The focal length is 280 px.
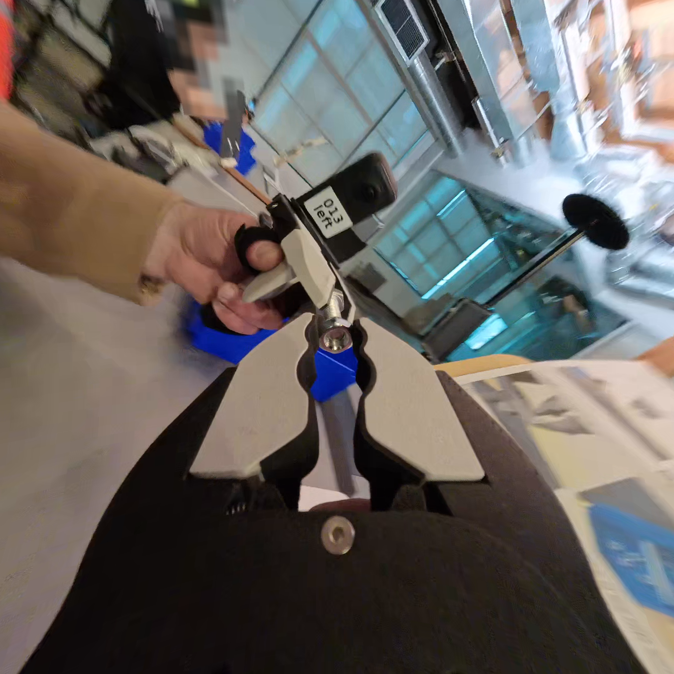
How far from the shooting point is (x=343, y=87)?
4201 millimetres

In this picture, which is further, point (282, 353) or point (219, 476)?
point (282, 353)

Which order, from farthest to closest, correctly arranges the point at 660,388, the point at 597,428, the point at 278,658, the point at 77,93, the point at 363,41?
1. the point at 363,41
2. the point at 77,93
3. the point at 660,388
4. the point at 597,428
5. the point at 278,658

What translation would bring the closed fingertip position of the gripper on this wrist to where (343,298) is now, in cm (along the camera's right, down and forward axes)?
(0.3, -1.7, 3.6)

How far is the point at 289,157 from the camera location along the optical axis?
7.010 ft

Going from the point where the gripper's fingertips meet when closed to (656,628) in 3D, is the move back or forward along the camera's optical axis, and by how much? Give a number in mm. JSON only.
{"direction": "forward", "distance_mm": 40}

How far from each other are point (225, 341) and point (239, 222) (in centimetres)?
22.8

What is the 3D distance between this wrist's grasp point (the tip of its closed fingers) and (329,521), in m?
0.102

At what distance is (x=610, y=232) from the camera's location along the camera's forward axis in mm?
1481

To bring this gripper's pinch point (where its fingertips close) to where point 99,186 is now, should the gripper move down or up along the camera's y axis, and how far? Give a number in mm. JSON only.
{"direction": "up", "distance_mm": 109}

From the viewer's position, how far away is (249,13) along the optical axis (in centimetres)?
350.7

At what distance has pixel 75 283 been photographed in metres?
0.336

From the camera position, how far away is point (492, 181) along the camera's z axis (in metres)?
3.777

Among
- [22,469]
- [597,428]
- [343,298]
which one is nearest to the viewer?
[343,298]

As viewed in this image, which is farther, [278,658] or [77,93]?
[77,93]

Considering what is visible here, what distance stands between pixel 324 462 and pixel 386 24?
4.768 meters

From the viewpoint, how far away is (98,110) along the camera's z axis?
171.1 cm

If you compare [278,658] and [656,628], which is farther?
[656,628]

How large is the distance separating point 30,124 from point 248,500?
33.8 centimetres

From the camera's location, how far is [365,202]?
24.9 centimetres

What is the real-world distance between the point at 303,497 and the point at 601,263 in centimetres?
417.8

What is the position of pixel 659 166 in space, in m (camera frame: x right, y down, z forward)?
(2.528, -1.336, 2.217)

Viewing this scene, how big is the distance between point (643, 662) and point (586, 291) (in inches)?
182.33

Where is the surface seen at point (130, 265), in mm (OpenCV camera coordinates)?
(-174, -60, 238)

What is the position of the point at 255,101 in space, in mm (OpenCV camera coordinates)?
(-1083, -3109, 3736)

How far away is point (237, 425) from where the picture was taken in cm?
7.5

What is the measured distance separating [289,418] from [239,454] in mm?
15
